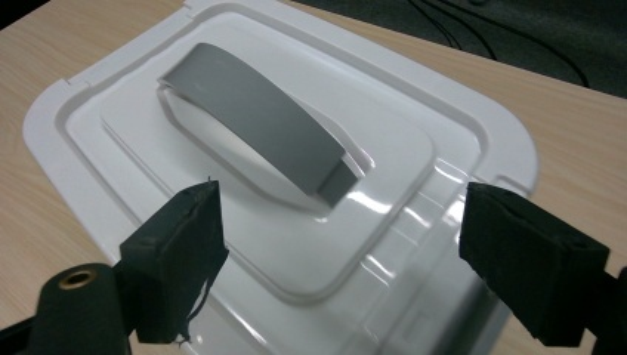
How much farther into the scene does pixel 34,90 lie than pixel 64,98? Tell me briefly.
12 cm.
How much farther into the scene does pixel 546,46 lie than pixel 472,74? Tell me briefly.
86 cm.
How much farther into the scene does pixel 493,53 lie than pixel 136,30? Tell me briefly.
78 cm.
Say the depth of pixel 596,34. Tell me briefly.
It's roughly 120 cm from the lens.
